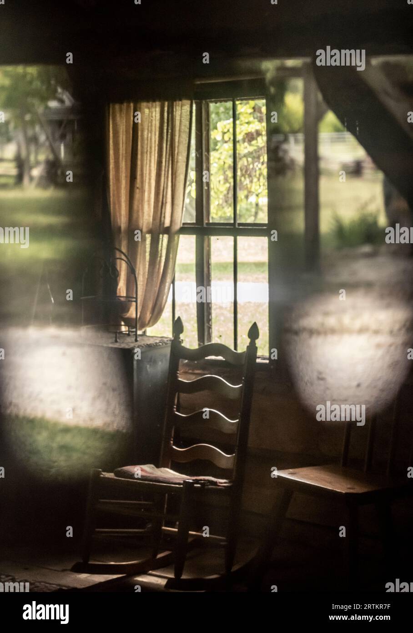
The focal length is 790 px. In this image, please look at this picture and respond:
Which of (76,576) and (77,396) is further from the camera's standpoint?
(77,396)

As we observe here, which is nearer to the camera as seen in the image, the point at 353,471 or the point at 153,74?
the point at 353,471

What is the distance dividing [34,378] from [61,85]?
1.73 metres

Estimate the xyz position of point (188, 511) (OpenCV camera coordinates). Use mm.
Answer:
(-76, 847, 3436)

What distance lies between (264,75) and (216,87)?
12.7 inches

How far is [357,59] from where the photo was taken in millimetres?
3893

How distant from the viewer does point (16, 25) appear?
4.69 m

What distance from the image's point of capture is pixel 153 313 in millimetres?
4492

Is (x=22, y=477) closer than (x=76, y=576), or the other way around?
(x=76, y=576)

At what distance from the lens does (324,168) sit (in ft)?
13.1

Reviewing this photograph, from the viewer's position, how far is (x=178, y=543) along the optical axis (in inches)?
134

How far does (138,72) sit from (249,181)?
0.90 metres

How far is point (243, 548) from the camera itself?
13.5ft

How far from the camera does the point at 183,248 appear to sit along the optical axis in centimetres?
459

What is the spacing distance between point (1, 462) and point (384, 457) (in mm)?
2189

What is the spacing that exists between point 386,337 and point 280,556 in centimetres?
123

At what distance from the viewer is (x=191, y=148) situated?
4473 millimetres

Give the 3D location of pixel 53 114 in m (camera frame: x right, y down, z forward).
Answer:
(-0.91, -1.21, 4.72)

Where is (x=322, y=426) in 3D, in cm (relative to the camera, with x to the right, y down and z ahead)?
(60, 57, 407)

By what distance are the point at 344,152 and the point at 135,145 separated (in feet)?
3.98

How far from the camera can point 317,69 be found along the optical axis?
397 cm
